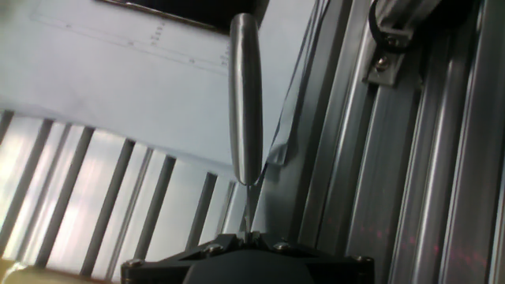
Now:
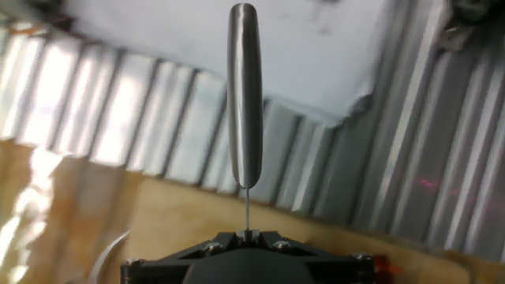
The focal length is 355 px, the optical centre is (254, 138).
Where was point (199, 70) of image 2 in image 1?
[94, 129]
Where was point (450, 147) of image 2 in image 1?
[398, 200]
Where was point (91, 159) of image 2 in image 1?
out of view
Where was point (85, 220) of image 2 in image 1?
out of view
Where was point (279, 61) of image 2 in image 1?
[182, 111]
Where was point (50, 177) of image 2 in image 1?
out of view
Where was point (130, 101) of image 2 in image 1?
[14, 170]
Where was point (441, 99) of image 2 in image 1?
[378, 142]
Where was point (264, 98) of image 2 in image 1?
[168, 155]
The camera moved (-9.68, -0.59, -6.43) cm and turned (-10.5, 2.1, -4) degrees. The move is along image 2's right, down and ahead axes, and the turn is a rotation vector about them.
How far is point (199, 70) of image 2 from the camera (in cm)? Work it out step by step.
In image 1: (94, 129)
Lens distortion: small
Without the rotation = (94, 129) rotated by (10.5, -2.1, 4) degrees = (77, 50)
Parallax in x = 77 - 199 = -122 px
Pixels from centre = 77 - 254 = -177 px
Depth = (focal length * move right - pixels from centre * move ahead) / parallax = (355 * (-9.68) - (-177) * (-6.43)) / (-122) = (-3436.4 - 1138.11) / (-122) = -4574.51 / (-122) = 37.5 cm
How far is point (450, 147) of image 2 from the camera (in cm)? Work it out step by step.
In image 1: (398, 200)
Lens distortion: small
Without the rotation = (398, 200) rotated by (10.5, -2.1, 4) degrees = (378, 143)
Parallax in x = 378 - 450 = -72 px
Pixels from centre = 378 - 254 = 124 px
Depth = (focal length * move right - pixels from centre * move ahead) / parallax = (355 * (-9.68) - 124 * (-6.43)) / (-72) = (-3436.4 - (-797.32)) / (-72) = -2639.08 / (-72) = 36.7 cm
